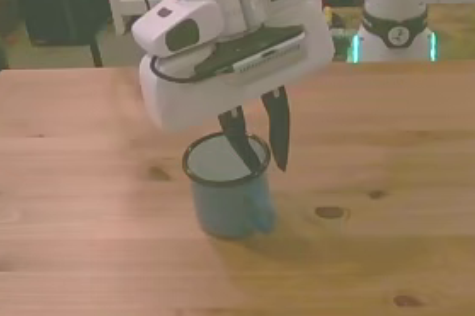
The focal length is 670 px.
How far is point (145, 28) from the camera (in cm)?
59.8
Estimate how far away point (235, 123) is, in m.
0.667
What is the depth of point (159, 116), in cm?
61.3
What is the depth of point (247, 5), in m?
0.598
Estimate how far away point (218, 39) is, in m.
0.621
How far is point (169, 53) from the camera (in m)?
0.594
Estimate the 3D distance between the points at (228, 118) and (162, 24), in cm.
12.3
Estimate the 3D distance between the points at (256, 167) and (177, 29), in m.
0.184
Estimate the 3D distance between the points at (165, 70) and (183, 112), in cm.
4.9
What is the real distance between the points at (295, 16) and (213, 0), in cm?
10.2
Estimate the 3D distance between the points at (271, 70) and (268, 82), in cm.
1.3
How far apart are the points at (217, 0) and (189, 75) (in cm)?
7.8
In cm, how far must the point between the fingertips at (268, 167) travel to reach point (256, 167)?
2.5
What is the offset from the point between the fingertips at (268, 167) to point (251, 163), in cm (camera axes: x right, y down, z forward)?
-1.6, -0.6, -2.7
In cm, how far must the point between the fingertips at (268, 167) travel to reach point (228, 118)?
8.7
